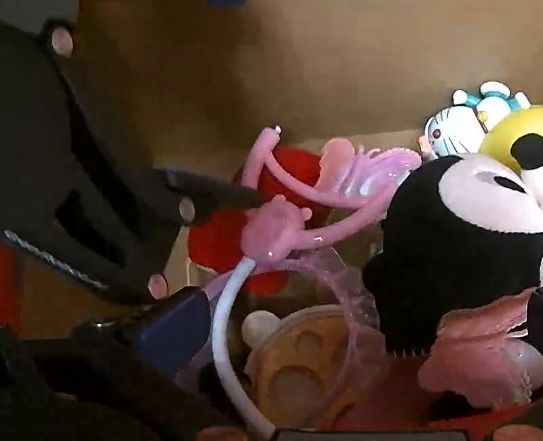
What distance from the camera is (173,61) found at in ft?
1.017

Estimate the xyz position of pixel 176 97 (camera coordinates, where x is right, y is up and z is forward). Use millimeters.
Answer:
(-68, 83, 343)

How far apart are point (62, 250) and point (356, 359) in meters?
0.156

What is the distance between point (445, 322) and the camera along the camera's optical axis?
0.215 metres

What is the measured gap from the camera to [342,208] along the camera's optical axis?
289mm

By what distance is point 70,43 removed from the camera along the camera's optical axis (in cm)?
12.5

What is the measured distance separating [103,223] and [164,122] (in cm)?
25.1

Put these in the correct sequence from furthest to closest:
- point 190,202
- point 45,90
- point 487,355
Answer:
point 487,355 > point 190,202 > point 45,90

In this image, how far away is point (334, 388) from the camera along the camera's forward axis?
0.232 metres

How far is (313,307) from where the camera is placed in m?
0.304

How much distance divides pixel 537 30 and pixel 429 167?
141mm

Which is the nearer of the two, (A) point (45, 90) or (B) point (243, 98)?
(A) point (45, 90)

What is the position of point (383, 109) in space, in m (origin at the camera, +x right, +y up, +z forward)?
(0.083, 0.084, 0.370)

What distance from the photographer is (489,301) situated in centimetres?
21.1

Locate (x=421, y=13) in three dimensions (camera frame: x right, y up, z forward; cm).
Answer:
(8.8, 12.4, 27.8)

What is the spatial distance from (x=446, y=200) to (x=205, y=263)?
15.6cm

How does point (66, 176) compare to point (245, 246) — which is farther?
point (245, 246)

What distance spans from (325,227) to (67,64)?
180 mm

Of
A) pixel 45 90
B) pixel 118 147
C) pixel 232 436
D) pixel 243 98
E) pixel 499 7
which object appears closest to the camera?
pixel 232 436

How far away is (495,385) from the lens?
0.178 meters

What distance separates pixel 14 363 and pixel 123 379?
1.9 cm

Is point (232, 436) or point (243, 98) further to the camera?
point (243, 98)

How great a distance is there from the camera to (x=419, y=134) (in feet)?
1.288
